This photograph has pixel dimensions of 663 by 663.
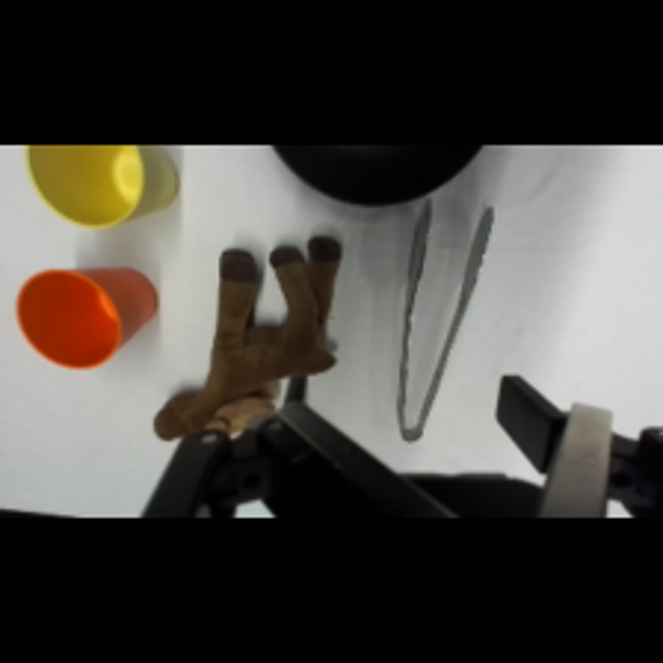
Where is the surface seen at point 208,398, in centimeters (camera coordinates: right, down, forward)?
(-11.7, 5.8, 33.6)

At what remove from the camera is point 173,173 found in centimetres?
31.0

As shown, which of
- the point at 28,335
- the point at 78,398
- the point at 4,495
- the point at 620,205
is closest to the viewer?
the point at 28,335

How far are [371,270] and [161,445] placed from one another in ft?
0.998

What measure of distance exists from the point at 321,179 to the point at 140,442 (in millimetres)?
344

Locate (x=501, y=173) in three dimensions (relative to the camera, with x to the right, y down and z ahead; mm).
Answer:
(148, -143, 313)

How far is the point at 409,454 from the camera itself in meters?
0.406

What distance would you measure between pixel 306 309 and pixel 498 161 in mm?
211

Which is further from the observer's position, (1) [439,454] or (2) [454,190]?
(1) [439,454]

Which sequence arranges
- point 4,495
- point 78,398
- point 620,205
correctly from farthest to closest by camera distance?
1. point 4,495
2. point 78,398
3. point 620,205

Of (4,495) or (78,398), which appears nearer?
(78,398)

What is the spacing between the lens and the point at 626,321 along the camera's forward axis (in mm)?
354

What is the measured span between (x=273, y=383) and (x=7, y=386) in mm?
292

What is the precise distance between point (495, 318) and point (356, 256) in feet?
0.498

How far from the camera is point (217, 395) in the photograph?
0.331 meters

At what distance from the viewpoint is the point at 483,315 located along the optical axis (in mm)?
355

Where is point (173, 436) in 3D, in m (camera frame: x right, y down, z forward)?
(-0.159, 0.100, 0.356)

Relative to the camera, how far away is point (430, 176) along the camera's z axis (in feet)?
0.962

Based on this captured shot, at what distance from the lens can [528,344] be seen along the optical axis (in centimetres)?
36.3

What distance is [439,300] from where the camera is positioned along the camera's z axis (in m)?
0.350

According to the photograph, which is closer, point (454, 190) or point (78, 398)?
point (454, 190)

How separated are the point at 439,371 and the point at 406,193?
0.180m

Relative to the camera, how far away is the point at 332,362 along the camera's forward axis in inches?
13.64
